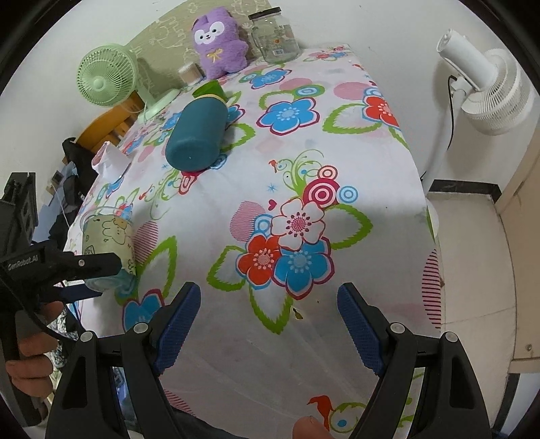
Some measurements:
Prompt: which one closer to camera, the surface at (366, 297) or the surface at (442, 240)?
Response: The surface at (366, 297)

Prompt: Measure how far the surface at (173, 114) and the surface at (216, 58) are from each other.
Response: Roughly 18.2 cm

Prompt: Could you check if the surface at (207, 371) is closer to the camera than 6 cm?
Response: No

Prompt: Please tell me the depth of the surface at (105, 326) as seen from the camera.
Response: Roughly 17.3 cm

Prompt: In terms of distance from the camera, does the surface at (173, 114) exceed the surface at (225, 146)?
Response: Yes

